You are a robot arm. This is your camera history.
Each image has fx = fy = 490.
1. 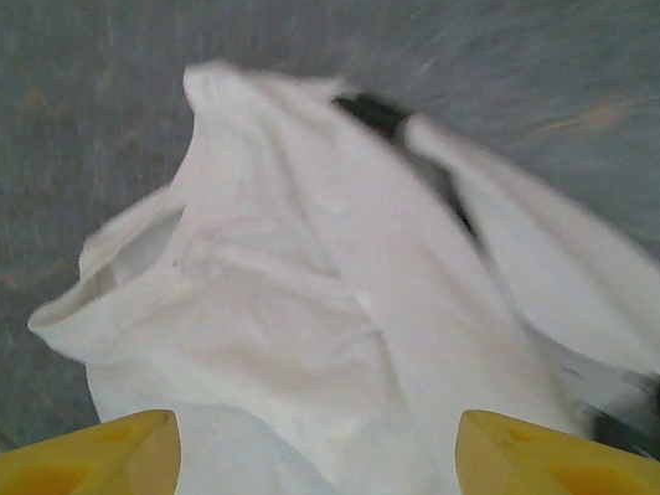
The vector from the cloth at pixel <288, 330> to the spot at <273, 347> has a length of 12 mm.
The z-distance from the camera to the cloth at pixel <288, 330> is 250 mm.
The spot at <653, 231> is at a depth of 205 mm.
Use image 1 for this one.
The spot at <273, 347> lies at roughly 252 mm from the camera.
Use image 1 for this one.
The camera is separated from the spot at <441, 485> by 216 mm.
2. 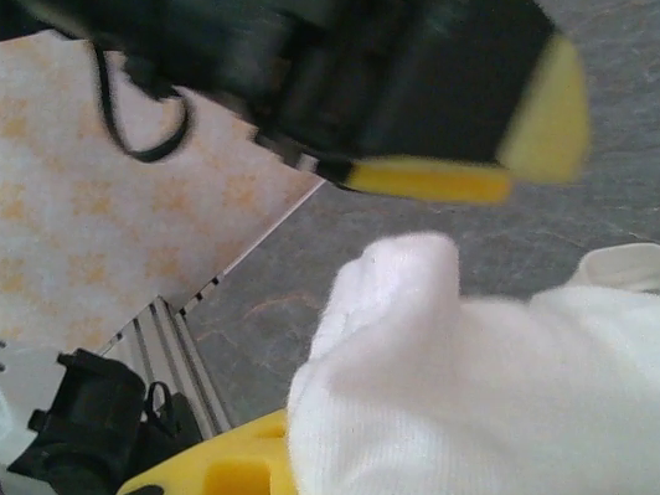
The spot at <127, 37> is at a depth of 149 mm.
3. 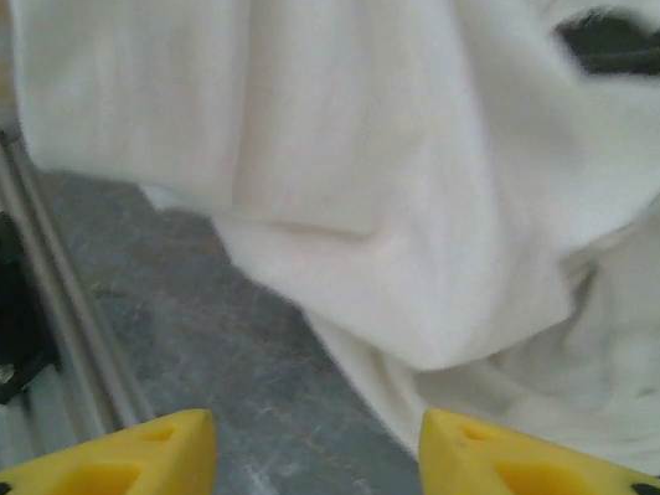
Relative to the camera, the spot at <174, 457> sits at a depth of 71 mm.
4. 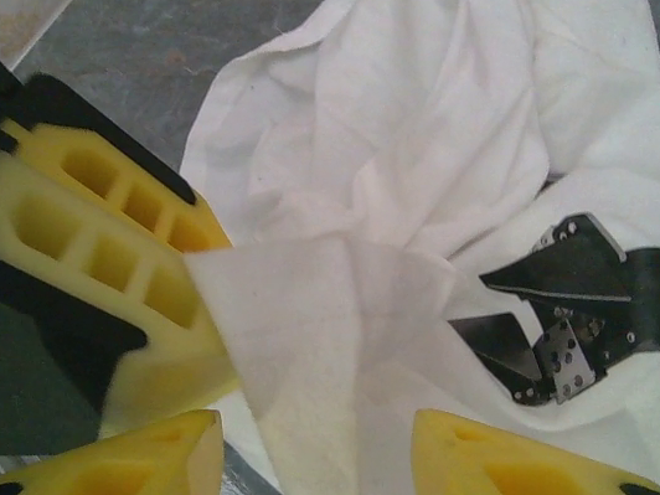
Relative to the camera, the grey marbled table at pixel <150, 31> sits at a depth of 408 mm.
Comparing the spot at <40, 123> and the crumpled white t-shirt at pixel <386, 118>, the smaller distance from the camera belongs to the spot at <40, 123>.
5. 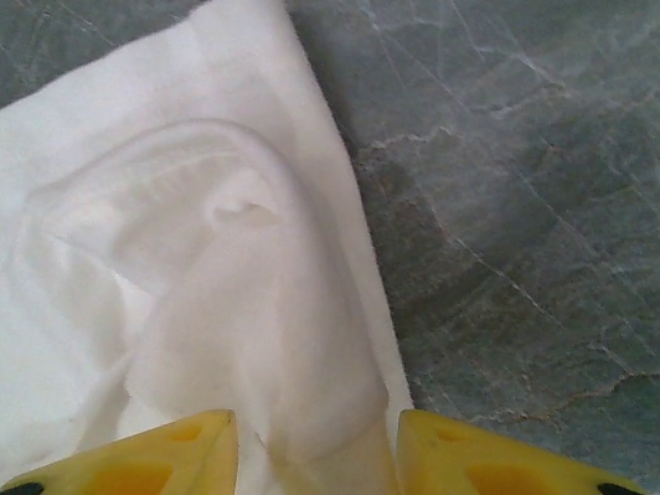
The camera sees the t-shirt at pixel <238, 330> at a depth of 115 mm.
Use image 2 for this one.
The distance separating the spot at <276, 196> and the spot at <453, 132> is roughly 585 mm.
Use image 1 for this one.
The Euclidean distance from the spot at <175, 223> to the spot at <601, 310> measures 231 mm.
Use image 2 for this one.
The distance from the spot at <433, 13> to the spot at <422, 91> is 19 mm.
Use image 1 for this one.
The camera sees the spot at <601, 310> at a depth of 180 mm.
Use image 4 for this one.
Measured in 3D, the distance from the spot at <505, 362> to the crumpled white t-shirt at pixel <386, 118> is 127 mm.
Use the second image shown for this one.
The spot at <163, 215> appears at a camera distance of 635 mm.
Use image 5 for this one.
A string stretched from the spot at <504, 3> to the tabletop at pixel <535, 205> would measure 43 mm.
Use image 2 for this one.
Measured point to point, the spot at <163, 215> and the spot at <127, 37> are 512 mm apart.
